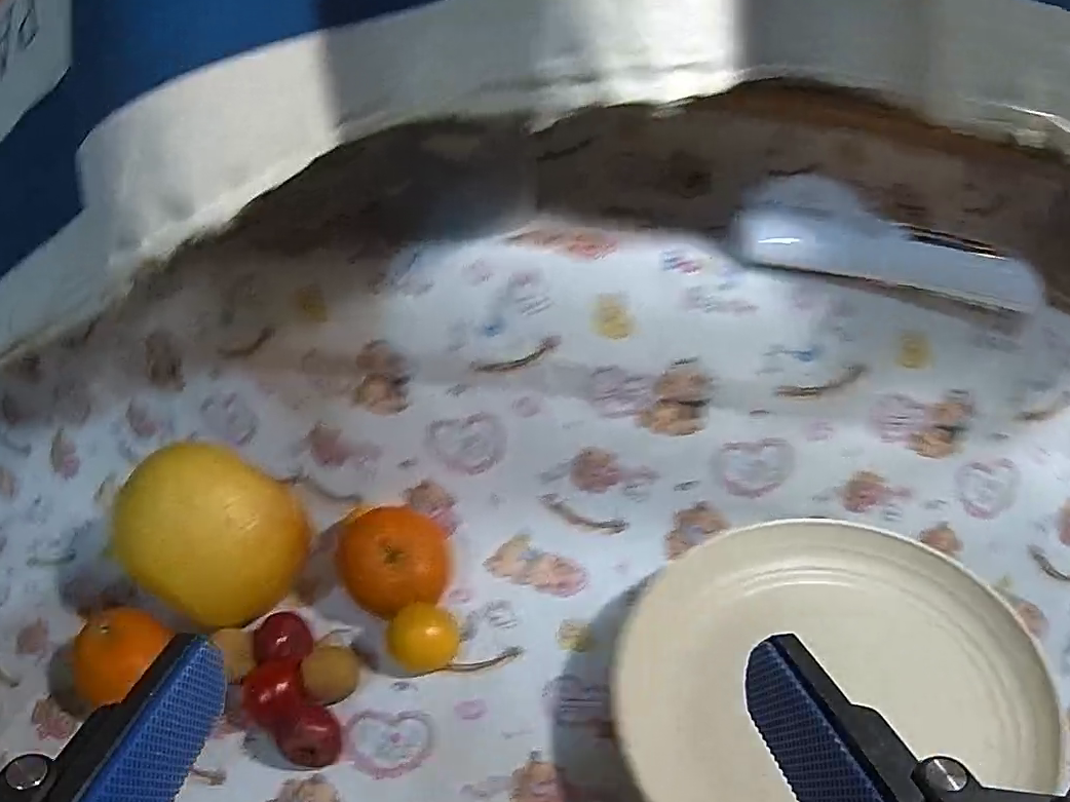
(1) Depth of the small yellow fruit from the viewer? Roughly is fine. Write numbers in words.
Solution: Twenty-four centimetres
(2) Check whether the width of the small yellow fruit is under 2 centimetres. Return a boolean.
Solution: False
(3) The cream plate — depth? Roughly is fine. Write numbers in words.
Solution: Twenty-three centimetres
